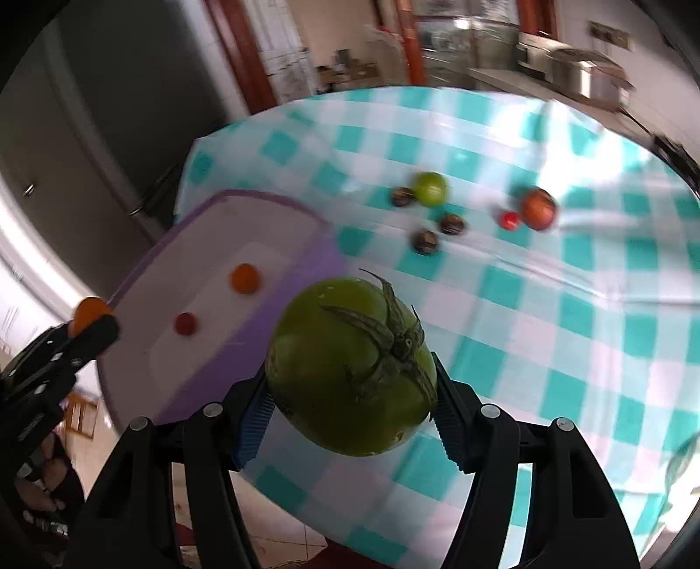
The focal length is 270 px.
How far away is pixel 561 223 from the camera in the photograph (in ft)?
1.073

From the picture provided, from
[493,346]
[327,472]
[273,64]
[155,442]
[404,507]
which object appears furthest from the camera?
[273,64]

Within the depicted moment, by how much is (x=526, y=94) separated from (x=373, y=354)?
0.987 metres

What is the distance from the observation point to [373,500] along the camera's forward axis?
19.5 cm

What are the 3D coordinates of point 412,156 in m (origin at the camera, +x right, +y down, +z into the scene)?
(0.109, -0.243, 0.439)

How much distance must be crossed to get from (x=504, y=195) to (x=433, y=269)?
0.210m

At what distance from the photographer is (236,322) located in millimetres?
352

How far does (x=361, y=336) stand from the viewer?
0.245 ft

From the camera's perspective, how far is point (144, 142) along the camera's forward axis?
469 millimetres

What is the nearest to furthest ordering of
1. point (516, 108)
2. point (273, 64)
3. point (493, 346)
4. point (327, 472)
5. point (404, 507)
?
point (404, 507)
point (327, 472)
point (493, 346)
point (516, 108)
point (273, 64)

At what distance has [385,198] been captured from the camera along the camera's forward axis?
0.451 m

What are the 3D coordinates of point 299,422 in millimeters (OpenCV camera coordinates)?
(-17, 43, 79)

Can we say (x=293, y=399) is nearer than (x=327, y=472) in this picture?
Yes

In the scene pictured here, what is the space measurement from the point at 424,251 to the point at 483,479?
1.061ft

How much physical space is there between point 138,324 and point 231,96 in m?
1.067

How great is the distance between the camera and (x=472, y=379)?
0.246 metres

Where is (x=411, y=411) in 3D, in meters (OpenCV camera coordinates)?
(0.018, 0.037, 0.074)

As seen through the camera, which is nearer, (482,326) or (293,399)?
(293,399)

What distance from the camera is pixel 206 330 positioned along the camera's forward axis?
357 millimetres

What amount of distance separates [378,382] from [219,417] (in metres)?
0.050

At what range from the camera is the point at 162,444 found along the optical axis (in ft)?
0.181

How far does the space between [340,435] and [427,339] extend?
0.753 ft

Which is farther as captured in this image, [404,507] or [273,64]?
[273,64]
